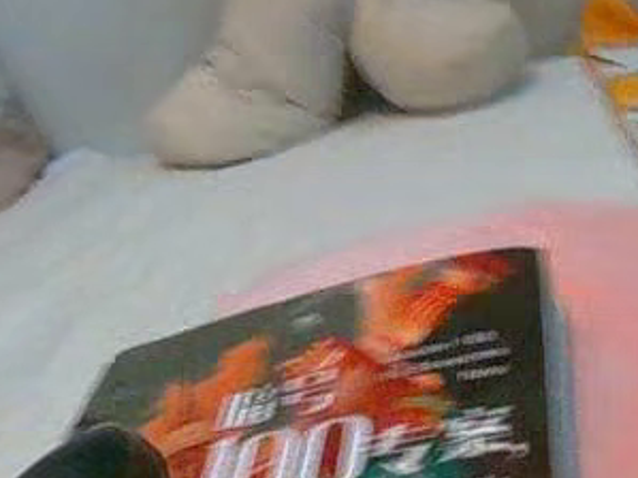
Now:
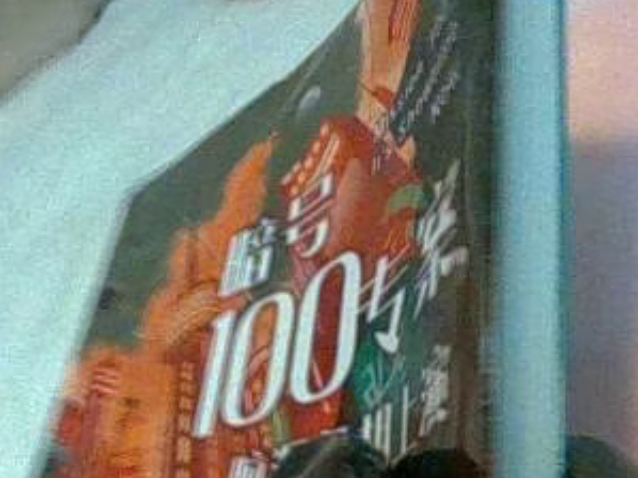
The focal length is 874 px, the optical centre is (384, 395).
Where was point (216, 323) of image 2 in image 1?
moved
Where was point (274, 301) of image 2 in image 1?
moved
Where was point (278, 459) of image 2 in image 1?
moved
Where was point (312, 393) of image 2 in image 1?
moved
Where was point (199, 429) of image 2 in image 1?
moved
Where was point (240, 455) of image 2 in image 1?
moved
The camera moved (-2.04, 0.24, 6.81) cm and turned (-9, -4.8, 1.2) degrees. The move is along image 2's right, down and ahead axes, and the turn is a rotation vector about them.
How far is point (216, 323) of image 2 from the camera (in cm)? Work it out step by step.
Same point in image 1: it moved, so can't triangulate
Depth by eye ≈ 17.2 cm
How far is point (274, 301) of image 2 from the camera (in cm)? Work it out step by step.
Same point in image 1: it moved, so can't triangulate
Depth by eye ≈ 15.6 cm
